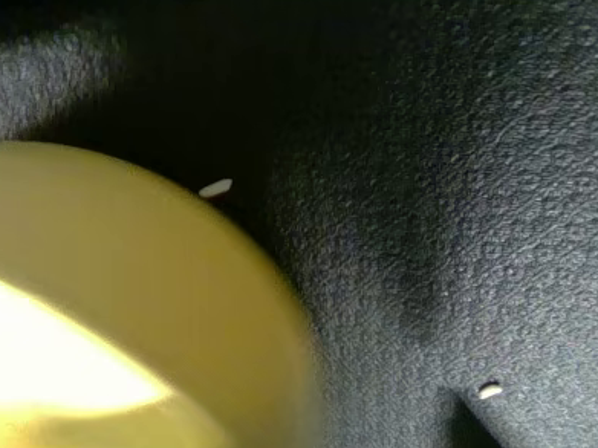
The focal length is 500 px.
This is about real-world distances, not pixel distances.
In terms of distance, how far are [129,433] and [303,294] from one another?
2.59 inches

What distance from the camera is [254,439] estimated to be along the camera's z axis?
0.241ft

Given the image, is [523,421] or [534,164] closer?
[534,164]

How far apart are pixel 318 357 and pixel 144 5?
8.2 centimetres

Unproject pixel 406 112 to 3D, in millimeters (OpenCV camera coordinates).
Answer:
(19, -20, 87)

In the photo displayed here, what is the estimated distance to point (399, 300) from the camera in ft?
0.347

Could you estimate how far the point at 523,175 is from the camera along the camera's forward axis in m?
0.086

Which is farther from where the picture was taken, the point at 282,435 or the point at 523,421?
the point at 523,421

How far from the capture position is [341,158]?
0.094 meters

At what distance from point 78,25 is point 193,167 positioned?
0.032m

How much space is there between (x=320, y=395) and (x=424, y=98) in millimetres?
78

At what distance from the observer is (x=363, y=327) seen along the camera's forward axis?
0.112 m

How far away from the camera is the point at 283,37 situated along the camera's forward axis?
0.087 metres

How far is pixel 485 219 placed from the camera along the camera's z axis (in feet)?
0.301

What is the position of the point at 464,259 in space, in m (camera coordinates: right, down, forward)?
(0.033, 0.007, 0.097)

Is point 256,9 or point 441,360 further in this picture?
point 441,360

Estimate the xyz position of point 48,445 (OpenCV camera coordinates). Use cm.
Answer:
(-6.8, 6.1, 14.5)

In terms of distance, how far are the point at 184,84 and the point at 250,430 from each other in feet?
0.204

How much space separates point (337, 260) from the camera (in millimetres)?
105

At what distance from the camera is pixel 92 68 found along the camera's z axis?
0.327 ft

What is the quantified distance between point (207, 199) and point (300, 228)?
0.79 inches
